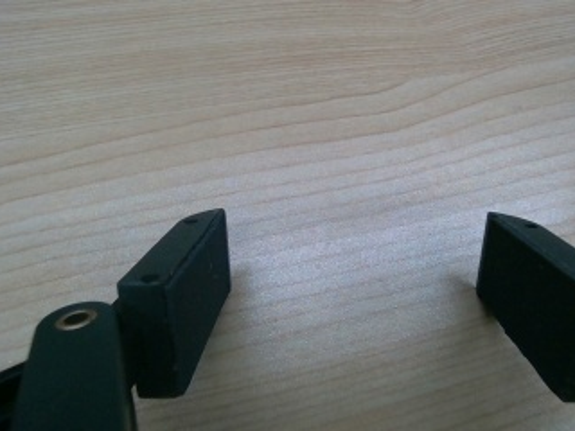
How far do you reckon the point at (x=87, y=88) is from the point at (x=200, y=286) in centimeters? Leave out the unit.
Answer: 10.9
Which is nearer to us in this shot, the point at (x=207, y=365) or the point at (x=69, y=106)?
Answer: point at (x=207, y=365)
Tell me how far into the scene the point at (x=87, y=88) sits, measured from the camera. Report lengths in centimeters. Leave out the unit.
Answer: 14.9
